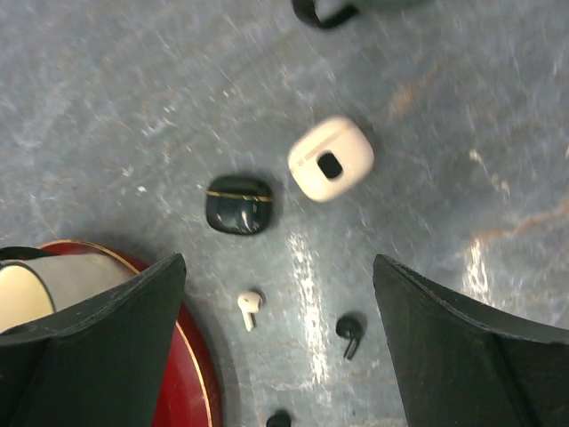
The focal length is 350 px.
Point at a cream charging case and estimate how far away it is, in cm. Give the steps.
Position in the image: (331, 159)
Opposite edges: (297, 182), (363, 135)
Span in pixels = √((363 - 297)² + (182 - 135)²) = 81 px
Real span ≈ 5.1 cm
Distance = focal length · real span / span in pixels = 350 · 5.1 / 81 = 22.0 cm
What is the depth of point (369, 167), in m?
0.22
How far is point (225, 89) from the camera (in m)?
0.28
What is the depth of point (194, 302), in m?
0.30
